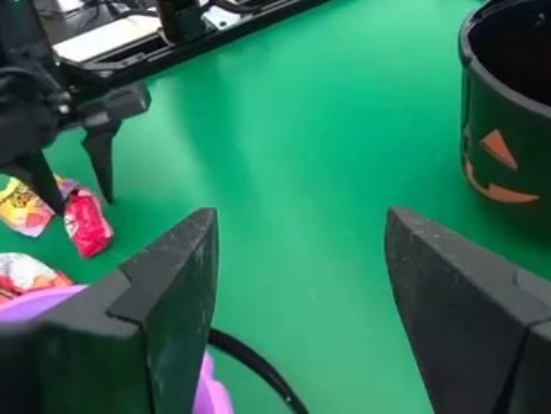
If a marble started at the yellow candy packet near (16, 204) and rolled straight toward the right edge of the photo, would it cross the photo's centre line? yes
Which way should the red candy near (91, 232) slide to reach the nearer side edge of the photo, left or right? left
